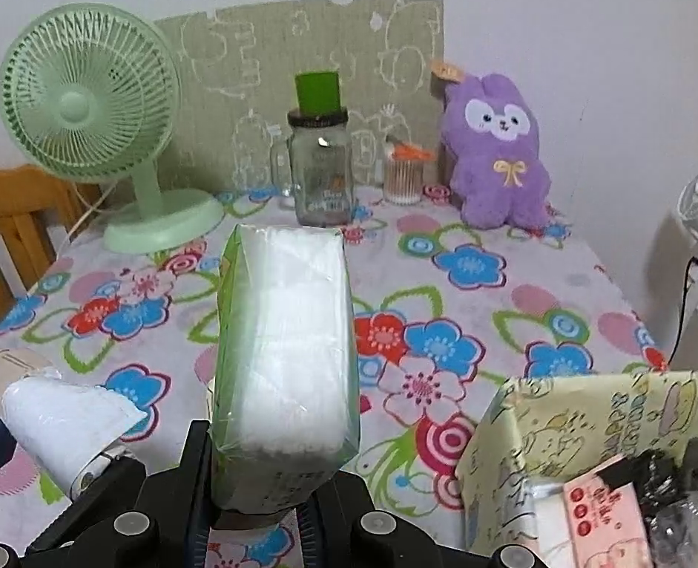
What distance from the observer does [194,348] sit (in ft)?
1.264

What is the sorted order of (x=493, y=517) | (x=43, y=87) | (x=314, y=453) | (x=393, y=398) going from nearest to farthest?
1. (x=314, y=453)
2. (x=493, y=517)
3. (x=393, y=398)
4. (x=43, y=87)

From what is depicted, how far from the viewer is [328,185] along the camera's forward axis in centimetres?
54.1

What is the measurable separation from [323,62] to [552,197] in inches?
16.48

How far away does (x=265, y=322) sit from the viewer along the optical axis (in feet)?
0.255

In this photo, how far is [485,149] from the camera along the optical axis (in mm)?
545

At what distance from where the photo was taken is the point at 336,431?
0.223 ft

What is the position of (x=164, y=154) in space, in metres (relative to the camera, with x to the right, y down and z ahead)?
(-0.281, -0.210, 0.656)

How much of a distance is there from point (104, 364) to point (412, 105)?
1.741 ft

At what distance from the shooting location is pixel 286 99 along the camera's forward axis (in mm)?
621

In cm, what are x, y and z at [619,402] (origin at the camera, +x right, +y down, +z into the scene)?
(15.3, 5.9, 21.5)

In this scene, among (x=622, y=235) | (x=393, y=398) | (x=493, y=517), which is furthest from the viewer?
(x=622, y=235)

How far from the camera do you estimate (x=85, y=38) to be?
0.355m

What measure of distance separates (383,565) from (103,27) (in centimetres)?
48.7

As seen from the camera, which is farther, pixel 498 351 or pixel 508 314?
pixel 508 314

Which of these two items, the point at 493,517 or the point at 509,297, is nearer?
the point at 493,517

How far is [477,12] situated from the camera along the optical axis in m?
0.551

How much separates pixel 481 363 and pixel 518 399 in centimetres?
15.9

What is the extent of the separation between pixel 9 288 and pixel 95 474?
92.0cm

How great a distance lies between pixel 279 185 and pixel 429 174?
0.762ft

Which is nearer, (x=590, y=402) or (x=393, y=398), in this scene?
(x=590, y=402)

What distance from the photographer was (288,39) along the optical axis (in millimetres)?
574

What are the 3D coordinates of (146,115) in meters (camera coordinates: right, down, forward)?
(-0.203, -0.182, 0.424)
